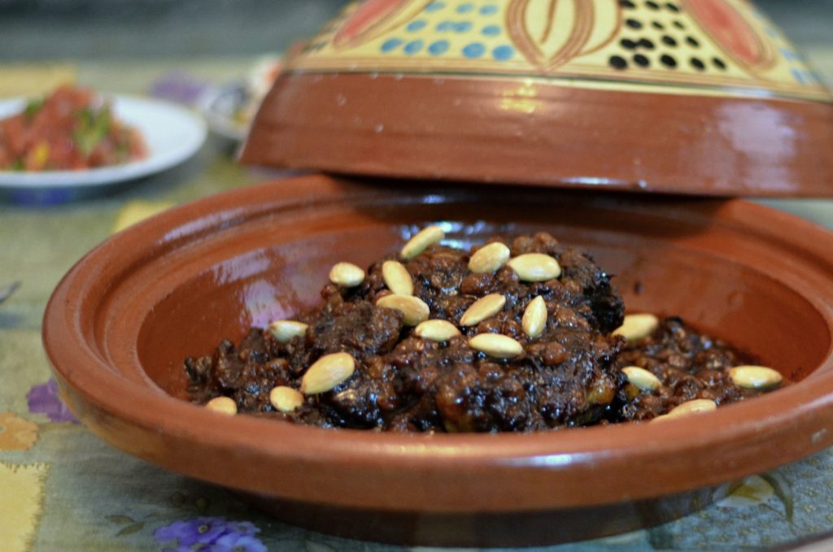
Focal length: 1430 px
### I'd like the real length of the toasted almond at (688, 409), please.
0.9in

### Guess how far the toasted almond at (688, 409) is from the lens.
18.2in

